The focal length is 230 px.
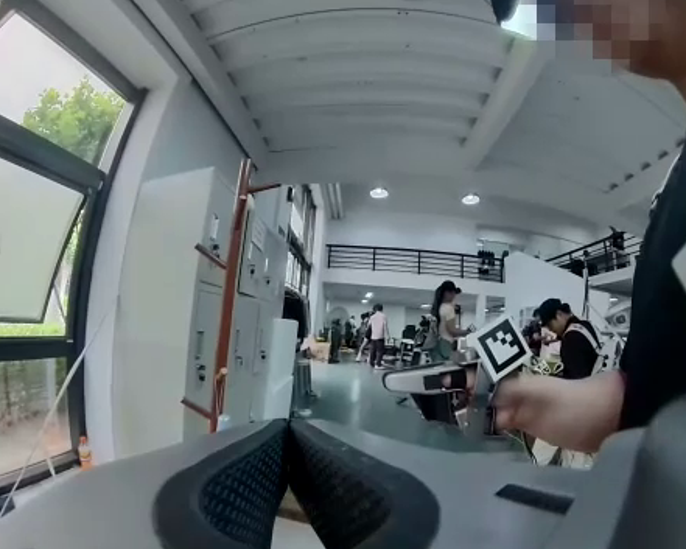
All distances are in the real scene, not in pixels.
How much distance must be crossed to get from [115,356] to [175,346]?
1.166ft

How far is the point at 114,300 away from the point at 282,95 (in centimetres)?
179.7

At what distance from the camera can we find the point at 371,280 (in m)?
5.137

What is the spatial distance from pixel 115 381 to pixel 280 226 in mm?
2626

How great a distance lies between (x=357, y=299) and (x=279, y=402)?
3750 millimetres

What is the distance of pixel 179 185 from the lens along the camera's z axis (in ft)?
2.522

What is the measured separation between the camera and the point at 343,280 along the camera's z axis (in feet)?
16.869

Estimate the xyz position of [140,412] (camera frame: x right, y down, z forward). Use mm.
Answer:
(-751, 523, 582)

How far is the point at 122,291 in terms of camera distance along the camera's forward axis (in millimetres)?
689

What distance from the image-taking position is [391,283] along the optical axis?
513.9cm

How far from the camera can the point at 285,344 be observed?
1.727m

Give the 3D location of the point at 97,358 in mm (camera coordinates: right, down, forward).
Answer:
(-1055, 343, 627)

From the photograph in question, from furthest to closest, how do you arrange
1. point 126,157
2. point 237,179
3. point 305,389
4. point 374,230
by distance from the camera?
1. point 374,230
2. point 305,389
3. point 237,179
4. point 126,157

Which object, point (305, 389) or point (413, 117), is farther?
point (305, 389)

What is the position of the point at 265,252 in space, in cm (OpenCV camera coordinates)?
(-44.5, -13.5, 131.8)

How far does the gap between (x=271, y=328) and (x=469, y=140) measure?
223.1 cm

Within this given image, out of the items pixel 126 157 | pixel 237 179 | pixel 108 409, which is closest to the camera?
pixel 108 409

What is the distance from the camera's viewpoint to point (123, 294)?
68.5cm

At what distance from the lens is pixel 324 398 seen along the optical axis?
269.6 centimetres

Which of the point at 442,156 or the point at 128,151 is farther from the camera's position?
the point at 442,156

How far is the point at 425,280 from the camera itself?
5.193 m

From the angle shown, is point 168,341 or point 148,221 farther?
point 148,221

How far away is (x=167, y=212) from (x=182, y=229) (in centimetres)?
12.9
